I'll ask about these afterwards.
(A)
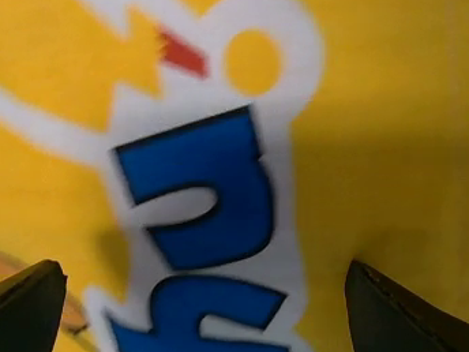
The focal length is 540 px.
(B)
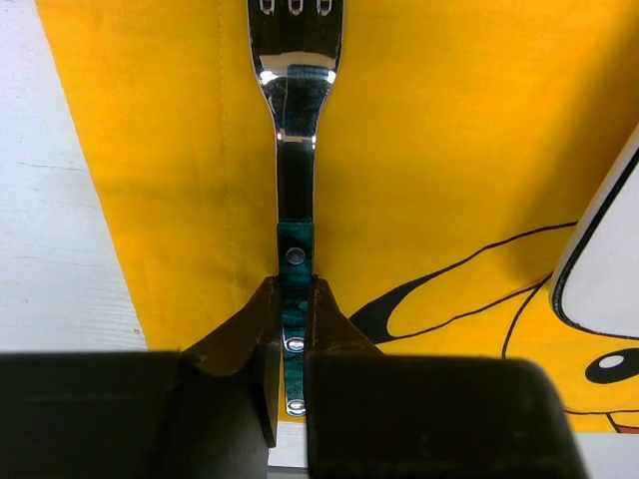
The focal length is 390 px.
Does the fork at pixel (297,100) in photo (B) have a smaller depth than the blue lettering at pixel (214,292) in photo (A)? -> Yes.
